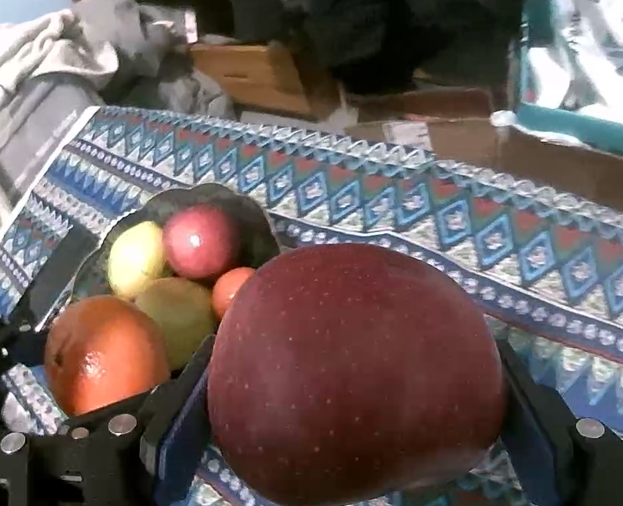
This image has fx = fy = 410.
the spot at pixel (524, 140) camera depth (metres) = 0.41
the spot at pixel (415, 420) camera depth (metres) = 0.08
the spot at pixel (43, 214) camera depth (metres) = 0.50
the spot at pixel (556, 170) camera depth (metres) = 0.42
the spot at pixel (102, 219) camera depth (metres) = 0.47
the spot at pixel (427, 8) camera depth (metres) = 0.50
